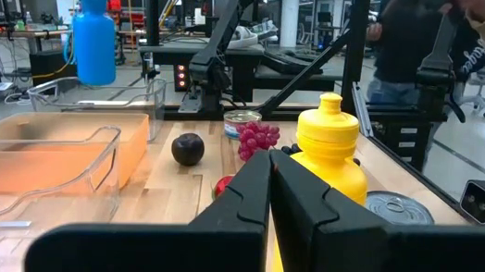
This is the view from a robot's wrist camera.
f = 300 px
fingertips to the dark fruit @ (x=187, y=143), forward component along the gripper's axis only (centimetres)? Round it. 37 centimetres.
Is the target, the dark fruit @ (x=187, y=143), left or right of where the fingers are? Left.
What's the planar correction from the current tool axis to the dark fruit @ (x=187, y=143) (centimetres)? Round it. Left: 11 centimetres / down: 18 centimetres.
